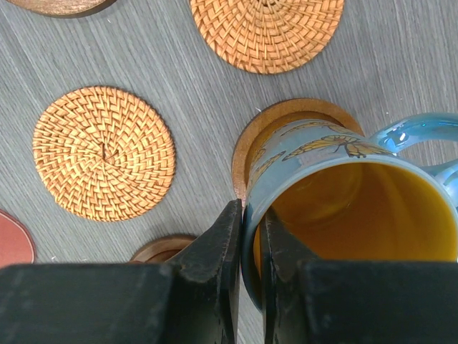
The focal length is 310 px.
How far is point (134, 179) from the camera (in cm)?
22.8
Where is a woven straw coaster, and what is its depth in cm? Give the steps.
Location: (104, 148)
Endpoints: (73, 92), (135, 216)
Size in the image = √((135 − 73)² + (216 − 92)²) = 139 px
Actual size ≈ 9.7 cm
Distance from the camera = focal length × actual size / size in the image = 310 × 9.7 / 139 = 21.6 cm
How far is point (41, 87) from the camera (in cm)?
20.9
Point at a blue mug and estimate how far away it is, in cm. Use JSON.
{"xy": [365, 206], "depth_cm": 17.7}
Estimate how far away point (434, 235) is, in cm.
13.3
